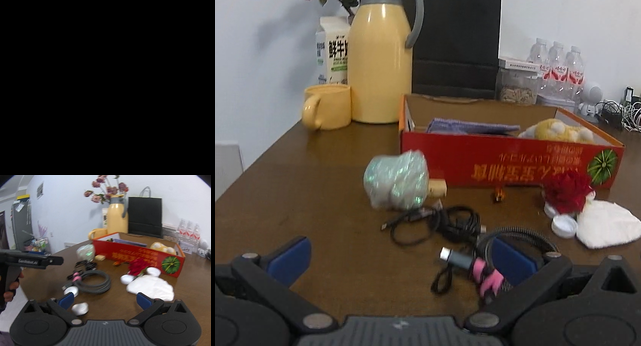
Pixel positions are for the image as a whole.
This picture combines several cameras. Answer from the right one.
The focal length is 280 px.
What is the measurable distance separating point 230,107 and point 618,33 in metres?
1.358

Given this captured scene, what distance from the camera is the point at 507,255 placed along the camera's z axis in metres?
0.124

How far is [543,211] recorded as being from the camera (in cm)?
31.4

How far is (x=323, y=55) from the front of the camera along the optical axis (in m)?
0.580

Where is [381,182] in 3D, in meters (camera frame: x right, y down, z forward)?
(-0.045, 0.009, 0.269)

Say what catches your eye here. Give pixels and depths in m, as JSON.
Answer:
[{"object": "table", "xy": [282, 203], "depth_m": 0.293}, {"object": "red cardboard box", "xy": [510, 158], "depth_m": 0.336}]

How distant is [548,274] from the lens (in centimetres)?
8.4

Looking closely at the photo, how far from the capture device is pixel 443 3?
609mm

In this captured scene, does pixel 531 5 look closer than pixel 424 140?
No

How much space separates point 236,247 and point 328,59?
0.490 meters

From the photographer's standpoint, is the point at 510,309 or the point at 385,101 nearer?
the point at 510,309

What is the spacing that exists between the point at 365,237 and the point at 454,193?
0.128 meters

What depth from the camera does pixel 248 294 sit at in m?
0.072

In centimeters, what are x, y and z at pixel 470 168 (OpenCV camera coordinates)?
(5.2, -0.5, 33.9)

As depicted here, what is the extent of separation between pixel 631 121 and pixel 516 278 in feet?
3.173

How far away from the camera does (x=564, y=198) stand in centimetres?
28.8

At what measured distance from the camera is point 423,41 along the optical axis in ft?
2.128

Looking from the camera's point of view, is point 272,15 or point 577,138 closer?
point 577,138
